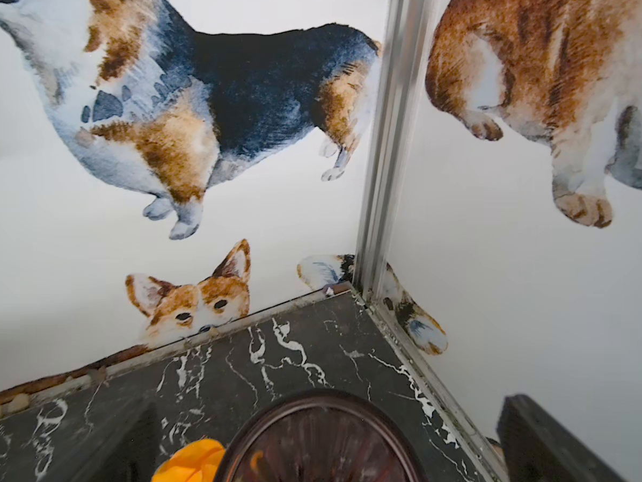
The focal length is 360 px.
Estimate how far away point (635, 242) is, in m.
0.255
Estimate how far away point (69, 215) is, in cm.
34.8
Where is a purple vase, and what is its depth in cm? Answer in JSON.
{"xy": [321, 473], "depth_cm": 19.5}
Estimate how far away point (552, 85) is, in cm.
28.3
